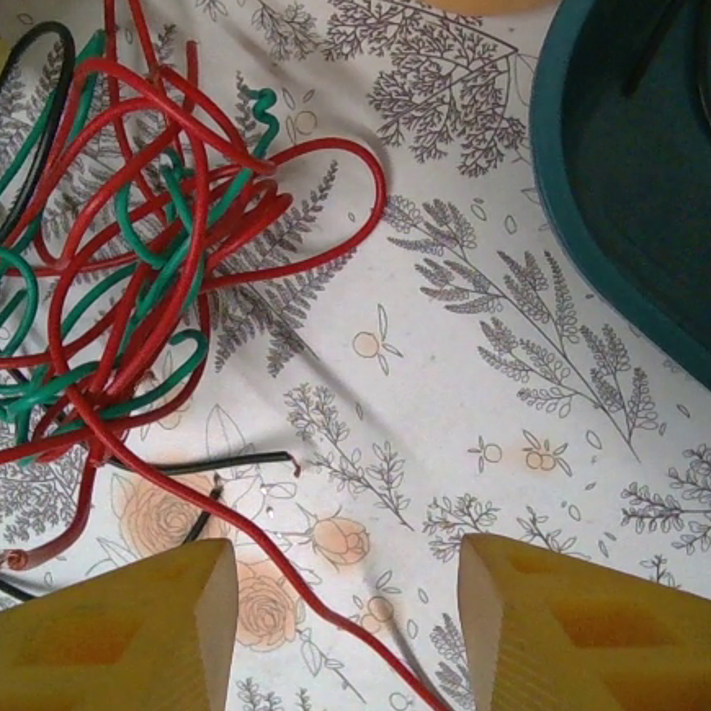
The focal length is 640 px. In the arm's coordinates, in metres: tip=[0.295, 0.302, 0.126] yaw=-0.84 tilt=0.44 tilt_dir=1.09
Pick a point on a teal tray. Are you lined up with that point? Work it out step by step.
Teal tray: pixel (641, 195)
Going straight down, the gripper lands at: (401, 426)
Offset right in the picture ≈ 0.070 m
Offset up in the picture ≈ 0.069 m
Picture right, in the arm's axes = (cos(yaw), sin(yaw)) = (cos(-0.84), sin(-0.84)) = (0.667, -0.745)
Picture up, in the arm's axes = (-sin(yaw), cos(yaw)) = (0.745, 0.667)
Move = offset right · picture right + offset up · picture up = 0.070 · (0.667, -0.745) + 0.069 · (0.745, 0.667) = (0.098, -0.006) m
Goal = tip + move = (0.295, 0.302) + (0.098, -0.006) = (0.393, 0.296) m
Length of the move = √(0.098² + (-0.006)²) = 0.098 m
Lined up (within 0.02 m)? 0.098 ≥ 0.02, so no
